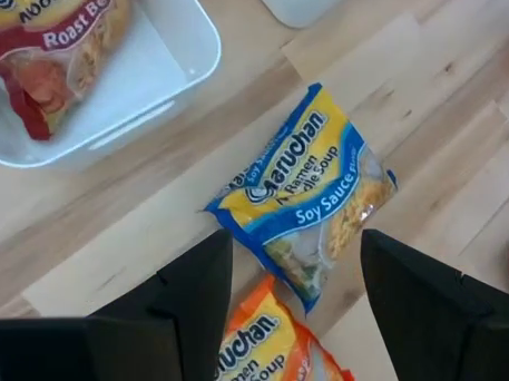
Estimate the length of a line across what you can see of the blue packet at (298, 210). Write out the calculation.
Physical size ~ 12.6 cm
Edges: (257, 259), (362, 137)
Apparent size = sqrt((362 - 257)**2 + (259 - 137)**2) = 161 px
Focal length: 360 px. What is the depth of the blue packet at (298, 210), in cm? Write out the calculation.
Distance from the camera = focal length * physical size / apparent size = 360 * 12.6 / 161 = 28.2 cm
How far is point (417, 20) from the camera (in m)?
0.372
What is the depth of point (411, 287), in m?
0.076
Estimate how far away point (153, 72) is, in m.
0.277
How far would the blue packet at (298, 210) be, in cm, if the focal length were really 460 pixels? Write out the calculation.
Distance from the camera = focal length * physical size / apparent size = 460 * 12.6 / 161 = 36.0 cm
